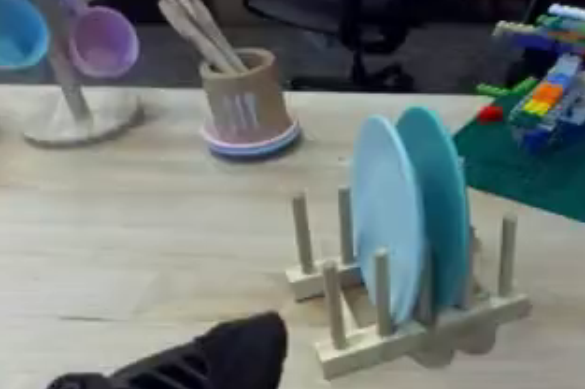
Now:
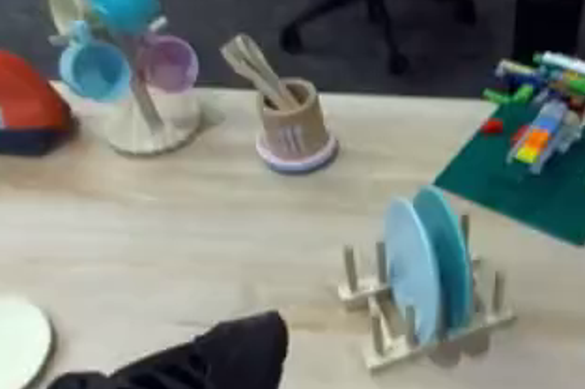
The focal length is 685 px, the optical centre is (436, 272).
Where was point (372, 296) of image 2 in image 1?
[332, 276]
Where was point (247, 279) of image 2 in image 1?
[168, 272]
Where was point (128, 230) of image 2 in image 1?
[23, 219]
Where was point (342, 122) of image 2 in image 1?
[308, 114]
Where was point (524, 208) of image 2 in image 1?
[532, 190]
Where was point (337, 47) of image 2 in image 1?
hidden
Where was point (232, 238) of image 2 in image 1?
[157, 225]
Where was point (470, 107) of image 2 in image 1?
[460, 100]
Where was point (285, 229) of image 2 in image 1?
[226, 215]
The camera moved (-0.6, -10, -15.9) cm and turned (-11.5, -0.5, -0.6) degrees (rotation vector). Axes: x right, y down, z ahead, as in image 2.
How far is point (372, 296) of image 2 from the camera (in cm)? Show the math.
In image 1: (332, 276)
Lens distortion: small
Corrected for the turn = (332, 276) rotated by (11.5, 0.5, 0.6) degrees = (337, 136)
Shift in y = 136 - 296 = -160 px
Pixels from centre = 136 - 272 = -136 px
Depth = (focal length * move down - pixels from centre * move ahead) / shift = (685 * (-10) - (-136) * (-15.9)) / (-160) = (-6850 - 2162.4) / (-160) = -9012.4 / (-160) = 56.3 cm
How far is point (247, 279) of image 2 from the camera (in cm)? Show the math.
In image 1: (168, 272)
Lens distortion: small
Corrected for the turn = (168, 272) rotated by (11.5, 0.5, 0.6) degrees = (170, 130)
Shift in y = 130 - 279 = -149 px
Pixels from centre = 130 - 272 = -142 px
Depth = (focal length * move down - pixels from centre * move ahead) / shift = (685 * (-10) - (-142) * (-15.9)) / (-149) = (-6850 - 2257.8) / (-149) = -9107.8 / (-149) = 61.1 cm
